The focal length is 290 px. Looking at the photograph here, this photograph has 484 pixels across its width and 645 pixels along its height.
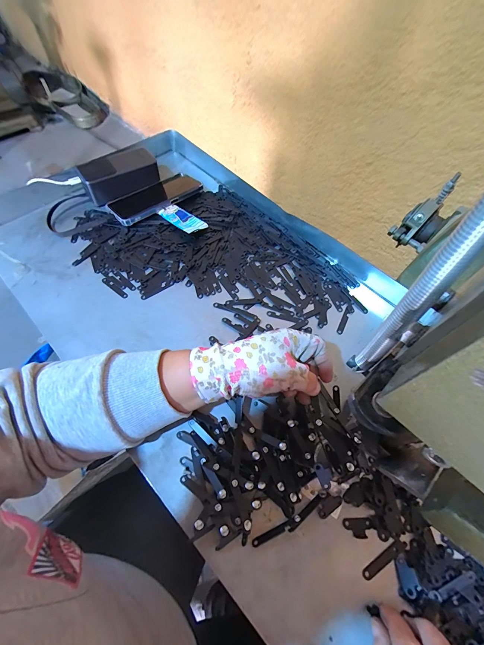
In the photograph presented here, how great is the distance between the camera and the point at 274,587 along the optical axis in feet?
0.85

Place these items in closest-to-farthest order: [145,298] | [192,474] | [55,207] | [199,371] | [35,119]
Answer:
[199,371], [192,474], [145,298], [55,207], [35,119]

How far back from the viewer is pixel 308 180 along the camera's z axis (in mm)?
1273

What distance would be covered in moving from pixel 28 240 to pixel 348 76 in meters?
1.06

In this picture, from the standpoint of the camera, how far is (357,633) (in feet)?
0.81

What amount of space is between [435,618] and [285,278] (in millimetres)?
395

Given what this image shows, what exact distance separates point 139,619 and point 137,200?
594mm

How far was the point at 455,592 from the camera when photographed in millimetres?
257

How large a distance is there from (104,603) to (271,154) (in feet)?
4.91

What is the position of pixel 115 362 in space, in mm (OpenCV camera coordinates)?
(-124, 40, 282)

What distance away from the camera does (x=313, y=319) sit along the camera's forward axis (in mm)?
411

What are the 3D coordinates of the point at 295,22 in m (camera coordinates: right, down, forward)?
(0.177, -0.992, 0.942)

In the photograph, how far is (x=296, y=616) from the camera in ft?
0.83

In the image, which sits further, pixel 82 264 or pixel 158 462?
pixel 82 264

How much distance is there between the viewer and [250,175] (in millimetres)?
1504

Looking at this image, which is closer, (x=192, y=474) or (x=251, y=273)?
(x=192, y=474)

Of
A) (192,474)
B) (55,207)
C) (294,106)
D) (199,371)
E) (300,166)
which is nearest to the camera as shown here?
(199,371)

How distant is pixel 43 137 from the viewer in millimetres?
1890

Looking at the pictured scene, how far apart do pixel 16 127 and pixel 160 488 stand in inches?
100.74

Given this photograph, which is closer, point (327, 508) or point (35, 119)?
point (327, 508)

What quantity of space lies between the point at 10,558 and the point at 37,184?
512 millimetres

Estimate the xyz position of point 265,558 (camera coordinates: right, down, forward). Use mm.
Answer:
(22, 222, 268)

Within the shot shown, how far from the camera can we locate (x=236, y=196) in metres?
0.53
